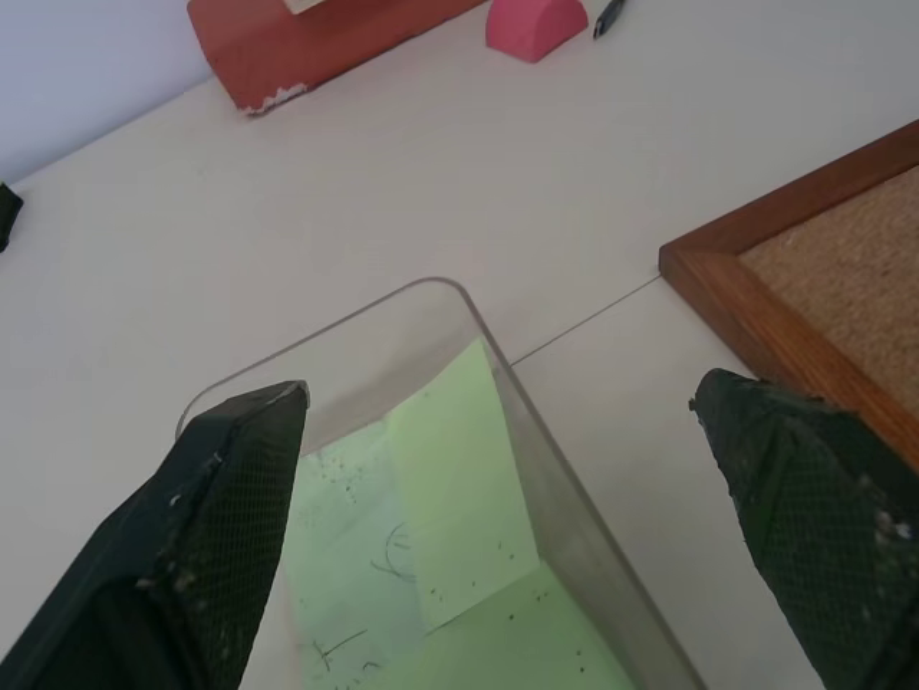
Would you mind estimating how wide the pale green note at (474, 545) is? 4.3 centimetres.
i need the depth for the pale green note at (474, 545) 18.9 centimetres.
